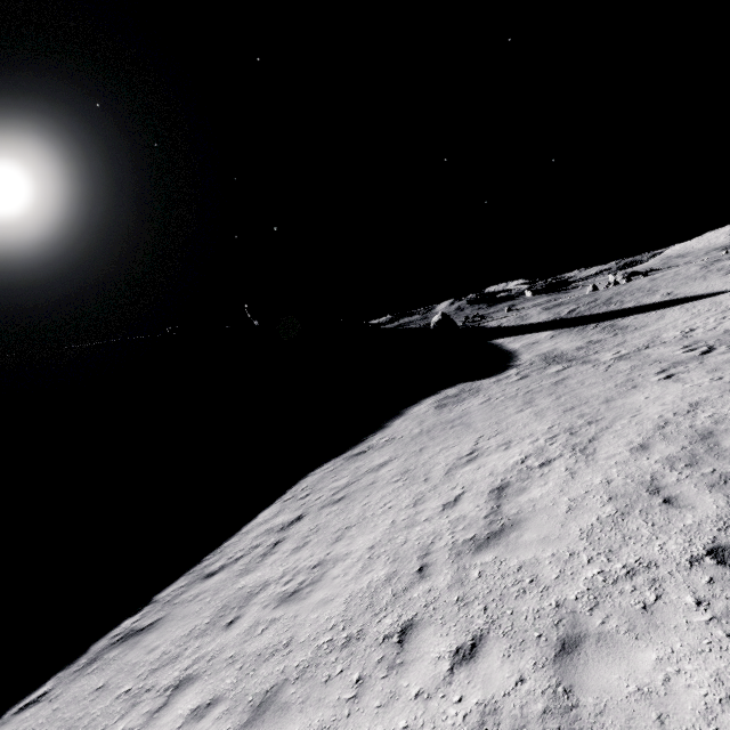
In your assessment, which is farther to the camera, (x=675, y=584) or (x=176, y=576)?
(x=176, y=576)

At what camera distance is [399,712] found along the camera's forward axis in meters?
4.20

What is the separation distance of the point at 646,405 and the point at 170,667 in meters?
12.6

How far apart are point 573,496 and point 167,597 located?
399 inches

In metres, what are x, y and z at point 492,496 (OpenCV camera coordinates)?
(2.86, 2.96, 8.20)

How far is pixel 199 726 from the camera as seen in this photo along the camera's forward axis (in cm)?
521

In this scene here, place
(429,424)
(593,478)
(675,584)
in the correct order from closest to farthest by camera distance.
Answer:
(675,584), (593,478), (429,424)

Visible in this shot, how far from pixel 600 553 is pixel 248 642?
613 cm

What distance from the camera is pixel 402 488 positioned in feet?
35.1

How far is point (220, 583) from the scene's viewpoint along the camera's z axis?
9.23 m

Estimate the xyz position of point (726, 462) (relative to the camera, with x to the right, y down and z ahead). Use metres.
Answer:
(6.16, 1.66, 6.23)

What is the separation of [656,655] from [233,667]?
6.09 meters

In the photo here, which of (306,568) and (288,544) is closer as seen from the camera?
(306,568)

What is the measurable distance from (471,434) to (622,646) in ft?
30.5

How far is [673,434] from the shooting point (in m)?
7.85

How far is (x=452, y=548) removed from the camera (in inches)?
272

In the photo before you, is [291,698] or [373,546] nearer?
[291,698]

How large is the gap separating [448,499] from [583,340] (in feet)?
76.2

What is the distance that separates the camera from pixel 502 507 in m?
7.62

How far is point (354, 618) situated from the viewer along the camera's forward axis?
6090mm

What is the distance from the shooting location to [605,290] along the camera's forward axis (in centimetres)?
4644

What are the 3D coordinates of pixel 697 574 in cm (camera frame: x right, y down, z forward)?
(395, 249, 434)

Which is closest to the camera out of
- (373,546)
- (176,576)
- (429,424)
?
(373,546)
